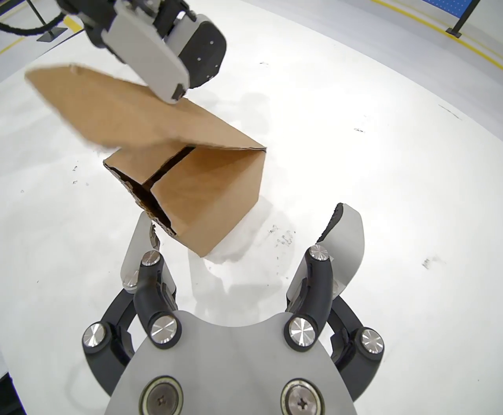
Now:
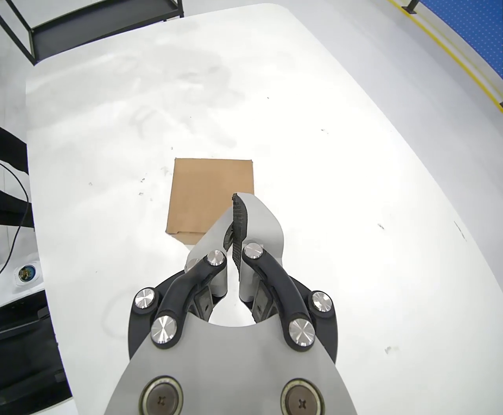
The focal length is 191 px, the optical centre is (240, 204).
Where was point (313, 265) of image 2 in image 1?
[295, 193]
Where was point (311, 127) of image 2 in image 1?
[249, 64]
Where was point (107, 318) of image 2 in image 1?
[56, 331]
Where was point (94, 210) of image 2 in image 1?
[26, 216]
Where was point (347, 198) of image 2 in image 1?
[312, 115]
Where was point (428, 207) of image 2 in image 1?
[406, 99]
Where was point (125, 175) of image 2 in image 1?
[55, 170]
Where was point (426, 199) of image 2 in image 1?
[400, 92]
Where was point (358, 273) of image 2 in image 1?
[353, 185]
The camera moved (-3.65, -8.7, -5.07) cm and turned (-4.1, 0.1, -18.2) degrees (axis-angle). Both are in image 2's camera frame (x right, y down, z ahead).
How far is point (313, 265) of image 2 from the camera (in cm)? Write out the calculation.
Same point in image 1: (295, 193)
Lens distortion: small
Corrected for the turn = (295, 193) rotated by (4.1, -0.1, 18.2) degrees = (298, 197)
Shift in y = 197 - 265 = -68 px
Pixels from centre = 197 - 204 = -7 px
Depth = (focal length × move down - pixels from centre × move ahead) / shift = (191 × (-8.7) - (-7) × (-5.07)) / (-68) = (-1661.7 - 35.49) / (-68) = -1697.19 / (-68) = 25.0 cm
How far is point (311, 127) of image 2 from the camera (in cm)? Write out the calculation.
Same point in image 1: (249, 64)
Lens distortion: too large to triangulate
Estimated depth ≈ 31.7 cm
